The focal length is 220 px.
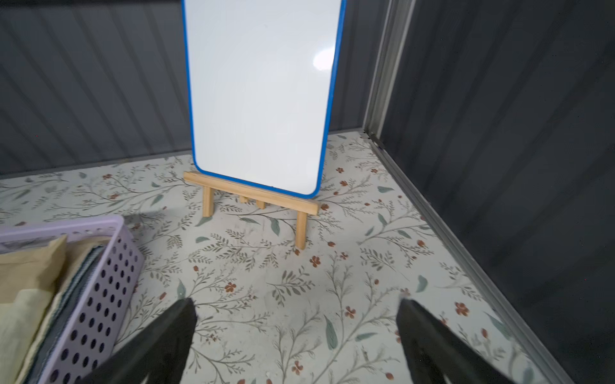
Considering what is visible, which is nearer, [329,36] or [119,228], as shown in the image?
[329,36]

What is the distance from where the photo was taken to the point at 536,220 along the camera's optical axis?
0.267 m

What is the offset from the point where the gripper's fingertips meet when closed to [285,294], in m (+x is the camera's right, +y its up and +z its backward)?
(-0.020, -0.088, -0.207)

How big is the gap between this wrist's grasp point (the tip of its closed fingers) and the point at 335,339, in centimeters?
21.3

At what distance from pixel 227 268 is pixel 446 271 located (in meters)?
0.333

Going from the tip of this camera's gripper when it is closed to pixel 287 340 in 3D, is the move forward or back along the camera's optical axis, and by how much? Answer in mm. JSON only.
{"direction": "forward", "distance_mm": 169}

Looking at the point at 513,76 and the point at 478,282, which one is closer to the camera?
the point at 513,76

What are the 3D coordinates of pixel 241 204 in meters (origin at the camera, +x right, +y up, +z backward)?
(-0.112, -0.028, -0.420)

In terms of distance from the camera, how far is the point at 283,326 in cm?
27.4

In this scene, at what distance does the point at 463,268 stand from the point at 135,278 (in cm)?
49.1

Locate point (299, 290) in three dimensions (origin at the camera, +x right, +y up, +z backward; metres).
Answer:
(0.000, -0.134, -0.307)

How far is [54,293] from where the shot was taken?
0.771 ft

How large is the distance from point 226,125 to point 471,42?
39.0cm

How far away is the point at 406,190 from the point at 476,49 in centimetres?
24.3

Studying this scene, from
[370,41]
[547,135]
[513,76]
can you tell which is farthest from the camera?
[370,41]

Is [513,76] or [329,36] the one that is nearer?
[329,36]

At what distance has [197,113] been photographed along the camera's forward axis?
0.314 m

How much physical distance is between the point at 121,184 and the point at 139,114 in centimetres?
14.7

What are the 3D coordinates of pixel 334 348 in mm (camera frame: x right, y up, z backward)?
(42, -179, -258)

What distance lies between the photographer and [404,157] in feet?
1.675

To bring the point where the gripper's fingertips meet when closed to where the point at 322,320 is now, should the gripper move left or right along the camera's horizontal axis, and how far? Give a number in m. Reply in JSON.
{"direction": "right", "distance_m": 0.029}

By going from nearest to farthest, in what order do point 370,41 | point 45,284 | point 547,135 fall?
point 45,284 < point 547,135 < point 370,41

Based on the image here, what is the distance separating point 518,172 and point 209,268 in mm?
450

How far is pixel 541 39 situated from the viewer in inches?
9.90

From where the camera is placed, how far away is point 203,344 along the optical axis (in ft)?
0.859

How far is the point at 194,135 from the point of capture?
1.070 ft

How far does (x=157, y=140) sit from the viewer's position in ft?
1.656
